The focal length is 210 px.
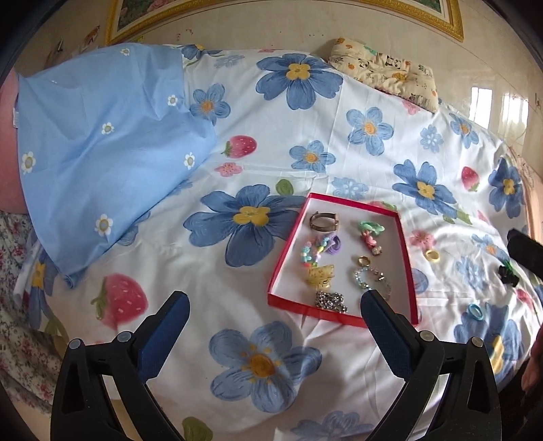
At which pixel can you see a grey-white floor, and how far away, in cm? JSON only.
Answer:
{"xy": [392, 258], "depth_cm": 36.2}

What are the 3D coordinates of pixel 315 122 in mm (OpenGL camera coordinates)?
(135, 359, -622)

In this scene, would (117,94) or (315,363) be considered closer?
(315,363)

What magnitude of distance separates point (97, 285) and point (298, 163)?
661mm

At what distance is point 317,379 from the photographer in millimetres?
210

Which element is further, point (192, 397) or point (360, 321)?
point (360, 321)

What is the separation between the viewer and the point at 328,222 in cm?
44.9

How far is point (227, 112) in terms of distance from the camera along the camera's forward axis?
0.672 m

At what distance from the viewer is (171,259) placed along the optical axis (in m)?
0.363

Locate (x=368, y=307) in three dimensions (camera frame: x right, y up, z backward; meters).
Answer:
(0.050, -0.040, -0.099)

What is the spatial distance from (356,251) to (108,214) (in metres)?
0.526

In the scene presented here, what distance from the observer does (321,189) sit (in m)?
0.579

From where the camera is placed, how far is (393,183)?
25.26 inches

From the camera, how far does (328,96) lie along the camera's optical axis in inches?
22.53

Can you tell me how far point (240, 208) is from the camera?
0.499m

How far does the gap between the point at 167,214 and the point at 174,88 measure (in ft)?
1.665

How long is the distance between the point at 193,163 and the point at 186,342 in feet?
1.718

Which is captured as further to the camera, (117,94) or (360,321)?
(117,94)

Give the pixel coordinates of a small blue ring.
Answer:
(474, 312)
